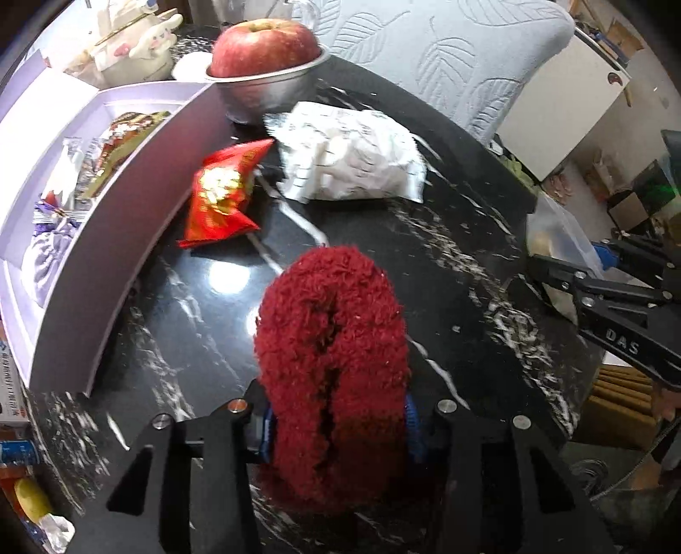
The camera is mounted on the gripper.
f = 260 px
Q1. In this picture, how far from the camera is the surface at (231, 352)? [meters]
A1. around 0.126m

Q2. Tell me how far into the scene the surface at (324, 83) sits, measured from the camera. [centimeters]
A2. around 19.8cm

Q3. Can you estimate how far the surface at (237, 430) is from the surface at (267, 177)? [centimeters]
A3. around 14.8cm

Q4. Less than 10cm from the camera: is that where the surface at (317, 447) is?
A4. yes

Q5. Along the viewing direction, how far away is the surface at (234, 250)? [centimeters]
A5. around 14.2cm

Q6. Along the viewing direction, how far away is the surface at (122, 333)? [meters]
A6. around 0.122m

